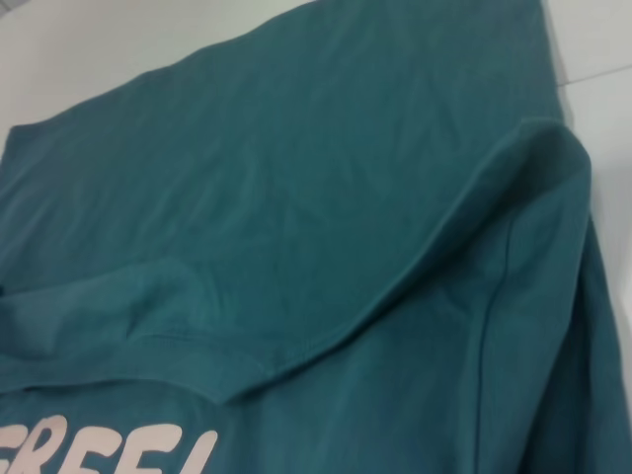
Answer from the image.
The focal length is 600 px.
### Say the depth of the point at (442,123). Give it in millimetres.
350 millimetres

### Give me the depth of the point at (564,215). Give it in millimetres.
266 millimetres

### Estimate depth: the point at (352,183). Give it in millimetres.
354 millimetres

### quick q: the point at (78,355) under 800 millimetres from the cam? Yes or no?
yes

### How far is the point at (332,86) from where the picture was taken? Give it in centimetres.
43.0 centimetres

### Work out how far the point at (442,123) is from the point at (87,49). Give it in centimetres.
56.4 centimetres

